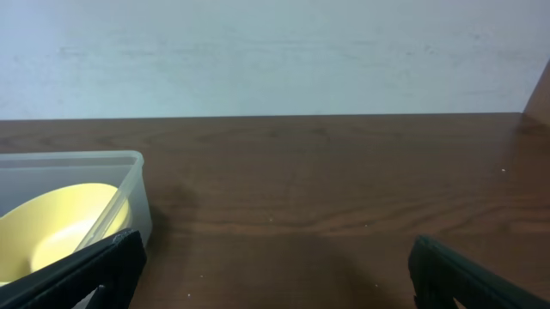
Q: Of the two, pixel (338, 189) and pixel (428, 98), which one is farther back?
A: pixel (428, 98)
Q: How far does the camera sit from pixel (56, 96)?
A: 0.576 m
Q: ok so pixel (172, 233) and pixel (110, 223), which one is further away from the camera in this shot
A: pixel (172, 233)
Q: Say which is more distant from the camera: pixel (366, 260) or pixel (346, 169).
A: pixel (346, 169)
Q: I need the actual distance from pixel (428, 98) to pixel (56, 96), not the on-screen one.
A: 0.783 m
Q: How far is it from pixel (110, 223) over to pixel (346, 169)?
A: 0.324 m
